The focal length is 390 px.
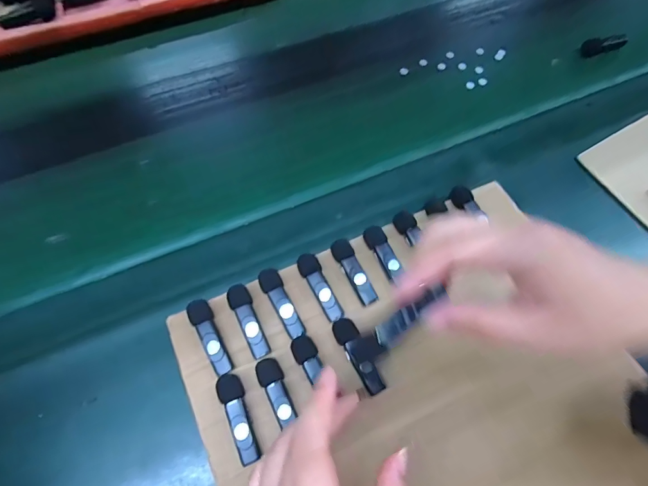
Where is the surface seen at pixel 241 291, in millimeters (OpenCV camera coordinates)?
(-71, 42, 332)

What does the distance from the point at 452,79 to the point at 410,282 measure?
0.381 m

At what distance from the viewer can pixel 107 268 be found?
371 millimetres

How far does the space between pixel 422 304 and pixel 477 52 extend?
0.440 m

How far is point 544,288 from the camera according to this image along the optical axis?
0.622 feet

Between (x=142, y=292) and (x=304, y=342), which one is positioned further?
(x=142, y=292)

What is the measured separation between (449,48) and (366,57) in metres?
0.110

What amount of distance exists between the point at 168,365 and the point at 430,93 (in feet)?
1.369

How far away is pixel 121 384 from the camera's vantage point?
0.317 m

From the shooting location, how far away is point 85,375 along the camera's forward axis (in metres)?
0.319

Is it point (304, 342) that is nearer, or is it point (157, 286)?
point (304, 342)

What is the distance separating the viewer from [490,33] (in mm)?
518

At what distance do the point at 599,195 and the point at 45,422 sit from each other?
547mm

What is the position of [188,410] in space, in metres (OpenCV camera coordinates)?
(-0.107, 0.132, 0.307)

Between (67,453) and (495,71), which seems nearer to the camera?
(67,453)

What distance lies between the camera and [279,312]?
0.327 metres

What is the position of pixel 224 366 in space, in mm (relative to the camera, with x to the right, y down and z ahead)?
(-80, 99, 311)

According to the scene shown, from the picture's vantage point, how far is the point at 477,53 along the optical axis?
514 mm

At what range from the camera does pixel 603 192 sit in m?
0.404

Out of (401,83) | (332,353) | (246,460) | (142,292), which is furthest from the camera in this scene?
(401,83)

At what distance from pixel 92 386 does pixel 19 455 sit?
0.205 feet

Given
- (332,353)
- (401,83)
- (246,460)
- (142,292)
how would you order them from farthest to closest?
(401,83), (142,292), (332,353), (246,460)

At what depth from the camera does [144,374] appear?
0.320 m
